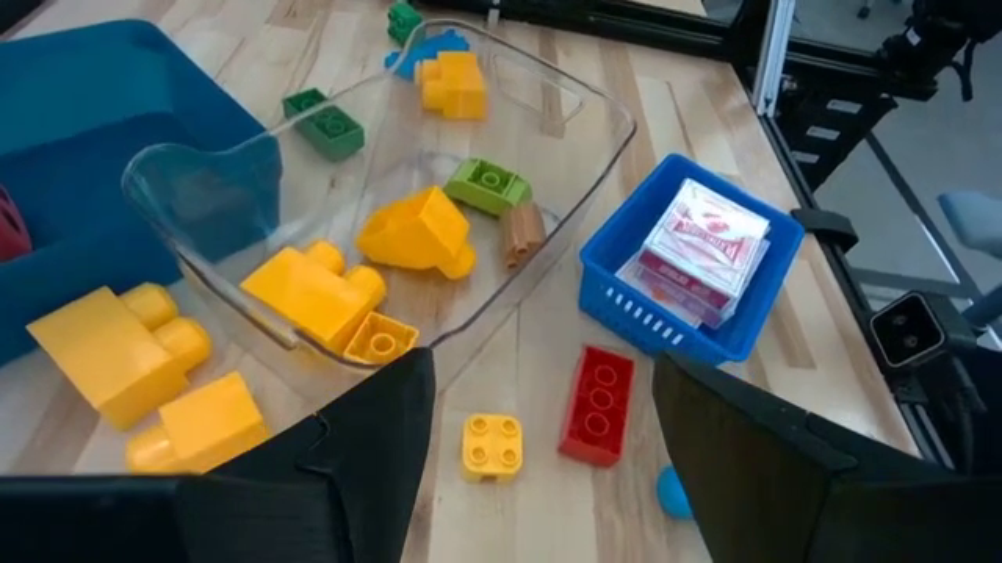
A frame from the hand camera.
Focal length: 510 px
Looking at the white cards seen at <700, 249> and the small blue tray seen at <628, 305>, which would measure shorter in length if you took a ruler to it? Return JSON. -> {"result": "white cards"}
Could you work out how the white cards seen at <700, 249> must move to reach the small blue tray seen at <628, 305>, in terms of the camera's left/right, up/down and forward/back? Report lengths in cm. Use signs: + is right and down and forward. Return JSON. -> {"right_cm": -5.0, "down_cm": 3.6, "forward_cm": -1.2}
